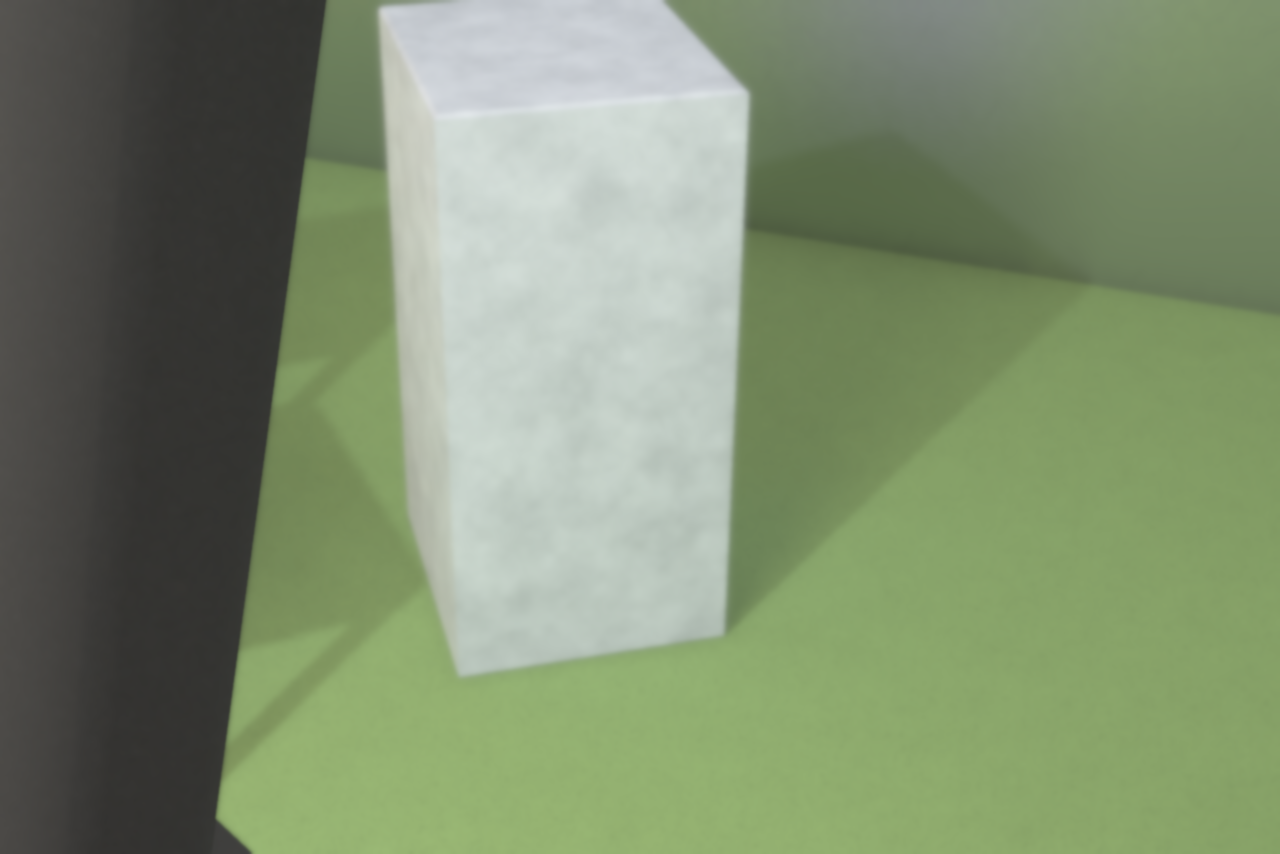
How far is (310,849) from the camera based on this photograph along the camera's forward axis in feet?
6.066

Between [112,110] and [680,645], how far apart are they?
192.3 centimetres

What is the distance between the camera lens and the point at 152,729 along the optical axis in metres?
0.319

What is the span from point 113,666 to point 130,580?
18mm

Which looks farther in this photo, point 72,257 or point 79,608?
point 79,608

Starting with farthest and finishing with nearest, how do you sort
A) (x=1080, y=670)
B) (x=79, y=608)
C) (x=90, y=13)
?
(x=1080, y=670) > (x=79, y=608) > (x=90, y=13)

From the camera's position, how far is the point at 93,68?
0.818ft

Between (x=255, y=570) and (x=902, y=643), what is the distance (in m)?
0.790

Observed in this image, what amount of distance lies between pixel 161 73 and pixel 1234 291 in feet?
9.368

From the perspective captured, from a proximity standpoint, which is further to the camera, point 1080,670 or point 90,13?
point 1080,670

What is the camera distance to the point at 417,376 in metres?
2.111

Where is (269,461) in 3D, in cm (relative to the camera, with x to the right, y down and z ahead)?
(-49.9, 4.6, 248.9)

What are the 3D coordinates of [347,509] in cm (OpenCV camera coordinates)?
(-37.8, 10.7, 238.9)

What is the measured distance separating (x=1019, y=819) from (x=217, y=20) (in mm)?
1771

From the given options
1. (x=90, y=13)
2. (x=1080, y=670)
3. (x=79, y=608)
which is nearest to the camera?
(x=90, y=13)

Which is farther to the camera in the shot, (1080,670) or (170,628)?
(1080,670)

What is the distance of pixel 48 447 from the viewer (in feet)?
0.923

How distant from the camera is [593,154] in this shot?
1813 mm

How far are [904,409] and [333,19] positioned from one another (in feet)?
4.287

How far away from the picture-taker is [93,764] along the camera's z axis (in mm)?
317

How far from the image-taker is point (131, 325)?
272mm

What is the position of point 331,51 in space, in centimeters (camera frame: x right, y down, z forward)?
(-54.9, -66.9, 328.9)

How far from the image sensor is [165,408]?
0.927ft
